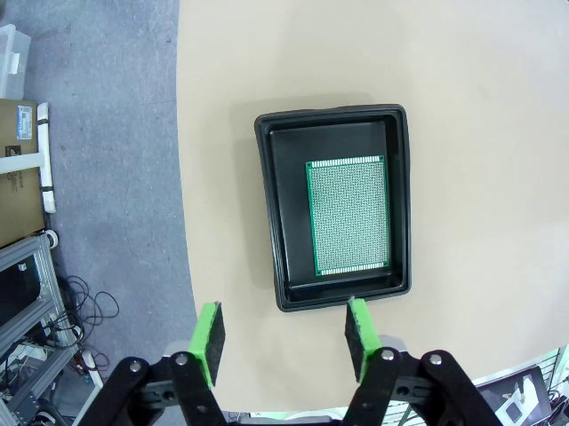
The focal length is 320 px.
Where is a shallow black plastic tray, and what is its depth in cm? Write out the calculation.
Pixel: (293, 138)
Edge pixels: (269, 213), (409, 196)
Span in pixels = √((409 - 269)² + (213 - 196)²) = 141 px
Real span ≈ 13.3 cm
Depth = focal length × real span / span in pixels = 320 × 13.3 / 141 = 30.2 cm
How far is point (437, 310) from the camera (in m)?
0.355
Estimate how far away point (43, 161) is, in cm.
108.8
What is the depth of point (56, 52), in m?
1.004
